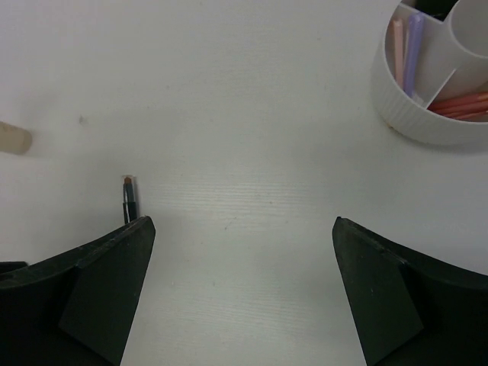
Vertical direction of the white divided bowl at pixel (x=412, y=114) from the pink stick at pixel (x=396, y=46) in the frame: down
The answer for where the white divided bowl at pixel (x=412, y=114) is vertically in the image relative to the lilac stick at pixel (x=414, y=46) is down.
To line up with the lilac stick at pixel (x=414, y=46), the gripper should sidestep right.
